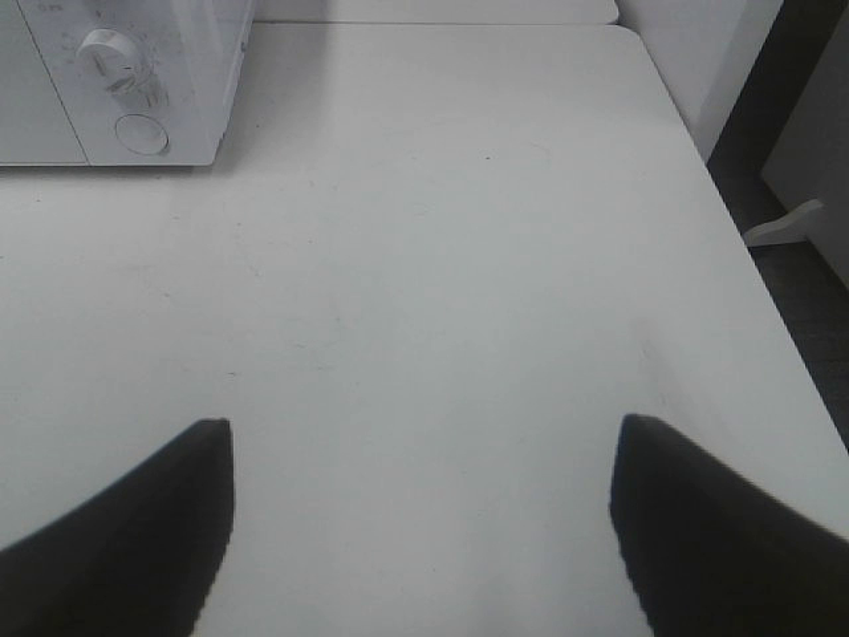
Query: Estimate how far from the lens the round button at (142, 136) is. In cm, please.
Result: 48.5 cm
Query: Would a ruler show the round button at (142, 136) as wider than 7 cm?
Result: No
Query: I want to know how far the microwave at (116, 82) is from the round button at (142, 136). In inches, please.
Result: 2.2 in
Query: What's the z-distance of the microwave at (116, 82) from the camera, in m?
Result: 0.433 m
